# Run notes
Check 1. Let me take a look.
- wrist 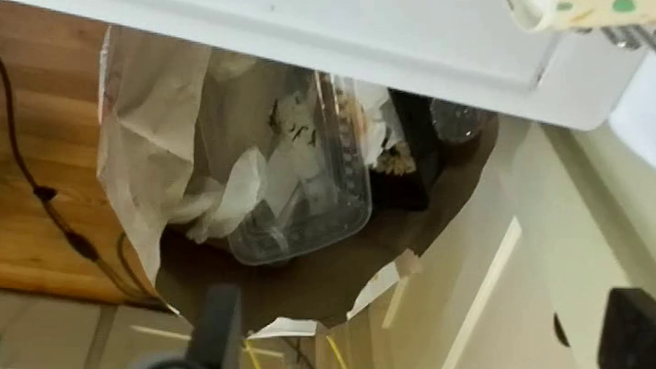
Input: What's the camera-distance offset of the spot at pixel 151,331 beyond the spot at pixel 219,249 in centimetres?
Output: Approx. 113.7 cm.
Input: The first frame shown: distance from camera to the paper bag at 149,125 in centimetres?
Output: Approx. 59.8 cm.
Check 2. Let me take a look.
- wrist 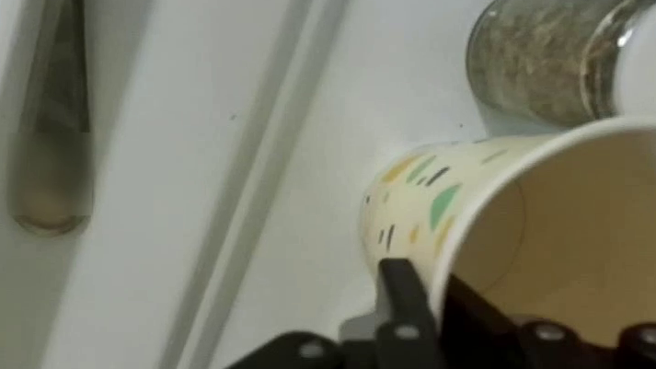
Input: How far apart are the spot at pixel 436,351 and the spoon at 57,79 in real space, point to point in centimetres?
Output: Approx. 14.7 cm.
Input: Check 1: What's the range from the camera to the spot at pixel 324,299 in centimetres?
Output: Approx. 63.5 cm.
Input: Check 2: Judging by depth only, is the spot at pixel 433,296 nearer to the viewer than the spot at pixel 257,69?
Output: Yes.
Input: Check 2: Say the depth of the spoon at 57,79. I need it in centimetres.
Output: Approx. 20.4 cm.
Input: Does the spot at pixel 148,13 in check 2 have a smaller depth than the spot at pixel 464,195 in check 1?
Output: Yes.
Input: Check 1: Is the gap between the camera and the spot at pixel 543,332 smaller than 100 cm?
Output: Yes.
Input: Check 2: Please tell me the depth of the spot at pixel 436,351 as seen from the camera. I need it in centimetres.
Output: Approx. 11.8 cm.
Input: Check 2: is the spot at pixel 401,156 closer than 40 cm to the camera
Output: Yes.
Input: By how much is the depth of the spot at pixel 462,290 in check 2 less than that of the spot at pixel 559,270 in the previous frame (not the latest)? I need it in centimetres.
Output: 43.0 cm.
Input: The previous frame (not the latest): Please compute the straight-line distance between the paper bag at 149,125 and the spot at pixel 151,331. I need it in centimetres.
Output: Approx. 132.4 cm.
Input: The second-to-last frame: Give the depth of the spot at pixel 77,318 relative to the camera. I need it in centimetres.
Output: Approx. 177.1 cm.
